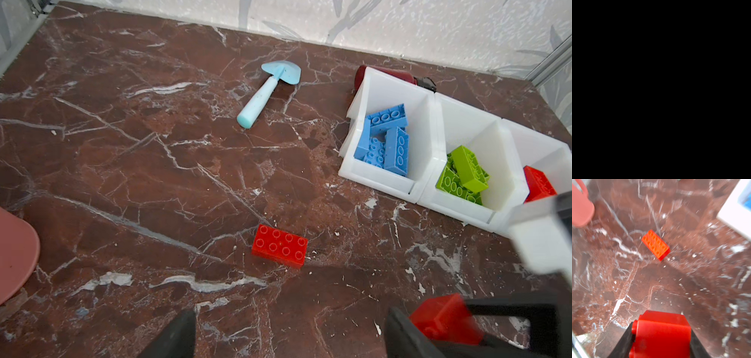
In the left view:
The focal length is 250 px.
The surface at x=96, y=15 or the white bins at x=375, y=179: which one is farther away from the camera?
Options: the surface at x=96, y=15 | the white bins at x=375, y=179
the surface at x=96, y=15
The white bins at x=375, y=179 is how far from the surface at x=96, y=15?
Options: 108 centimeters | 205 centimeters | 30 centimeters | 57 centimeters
57 centimeters
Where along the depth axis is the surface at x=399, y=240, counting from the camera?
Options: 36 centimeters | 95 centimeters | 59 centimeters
36 centimeters
